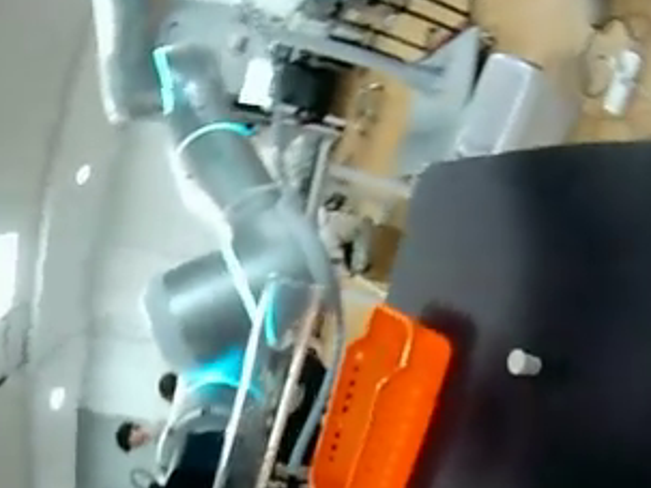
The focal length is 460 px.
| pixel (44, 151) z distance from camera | 3226 mm |
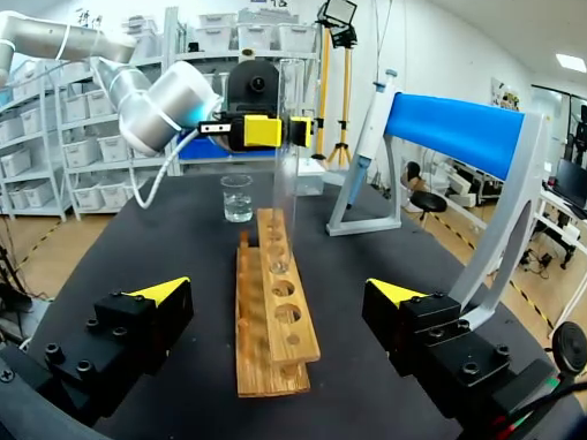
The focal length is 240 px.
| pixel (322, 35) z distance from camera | 1448 mm |
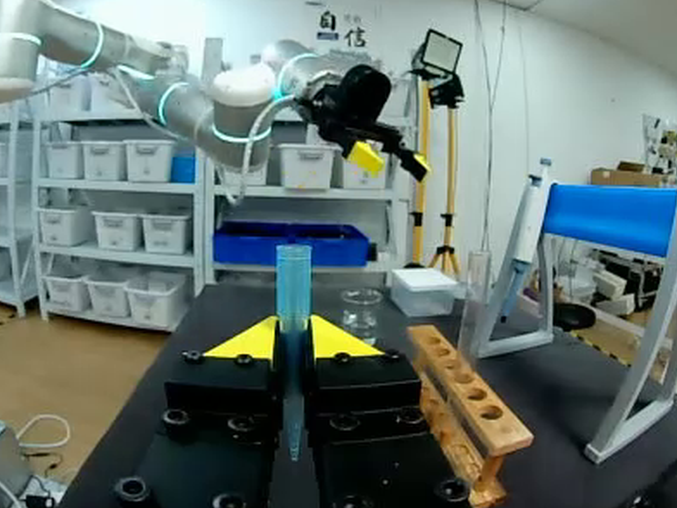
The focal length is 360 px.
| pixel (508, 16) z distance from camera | 2457 mm |
